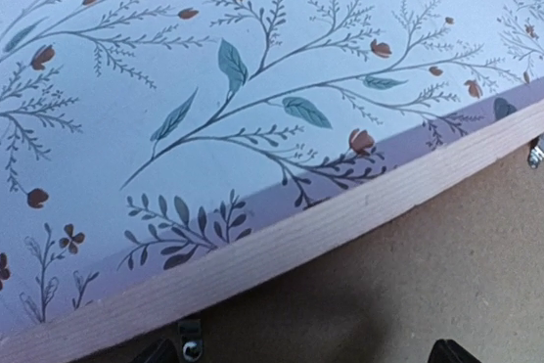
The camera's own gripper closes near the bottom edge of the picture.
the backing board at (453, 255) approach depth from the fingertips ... 4 centimetres
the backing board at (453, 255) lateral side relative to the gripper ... right
